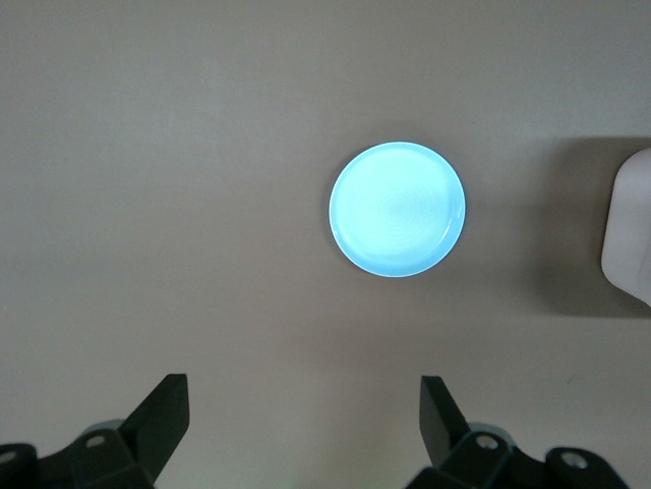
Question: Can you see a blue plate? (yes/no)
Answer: Yes.

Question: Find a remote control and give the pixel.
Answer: Not in this picture.

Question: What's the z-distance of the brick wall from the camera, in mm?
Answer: Not in the image.

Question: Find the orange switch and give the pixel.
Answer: No orange switch in this image.

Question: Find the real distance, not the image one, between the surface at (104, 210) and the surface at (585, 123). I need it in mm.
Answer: 685

